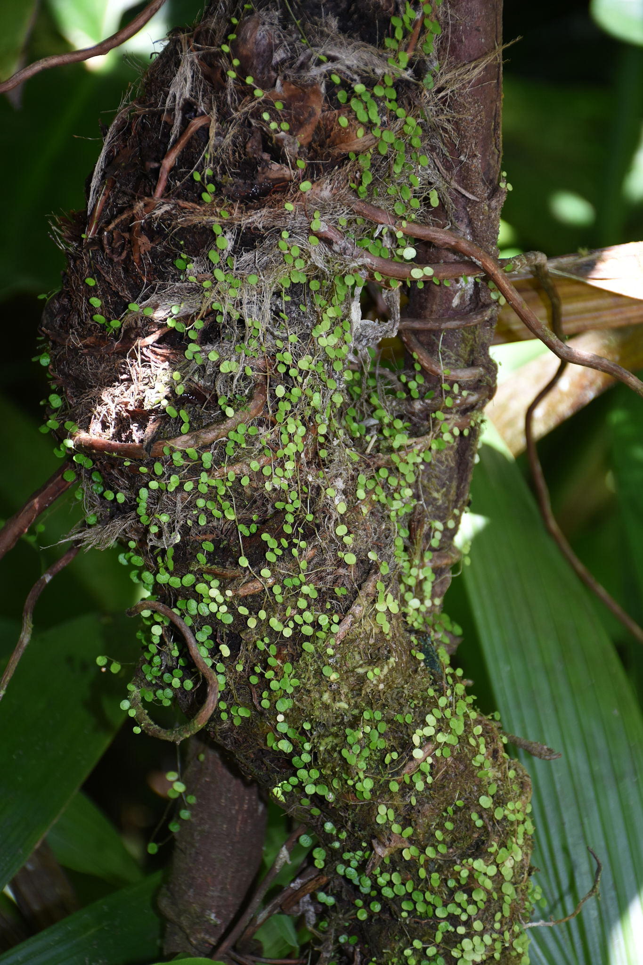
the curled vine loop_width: 0.05 m
